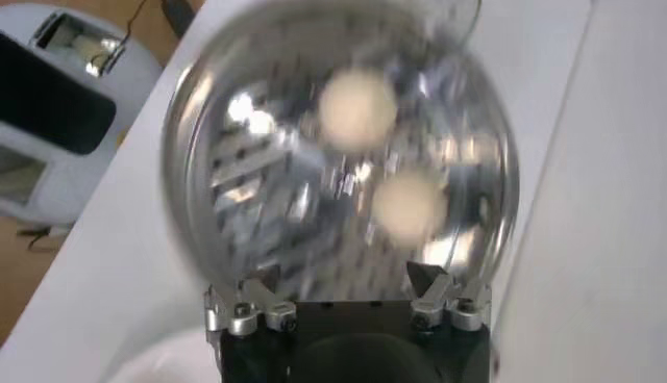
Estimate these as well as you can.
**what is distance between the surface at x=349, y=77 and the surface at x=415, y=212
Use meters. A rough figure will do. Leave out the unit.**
0.15

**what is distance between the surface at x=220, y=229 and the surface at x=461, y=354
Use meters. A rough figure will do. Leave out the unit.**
0.23

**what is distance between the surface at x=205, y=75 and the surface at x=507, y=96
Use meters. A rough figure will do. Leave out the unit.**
0.51

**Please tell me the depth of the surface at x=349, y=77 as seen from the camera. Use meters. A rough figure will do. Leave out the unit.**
0.33

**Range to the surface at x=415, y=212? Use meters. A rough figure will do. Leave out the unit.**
0.33

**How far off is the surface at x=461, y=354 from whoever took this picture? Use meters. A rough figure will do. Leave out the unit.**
0.13

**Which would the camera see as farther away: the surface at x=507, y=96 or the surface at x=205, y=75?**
surface at x=507, y=96

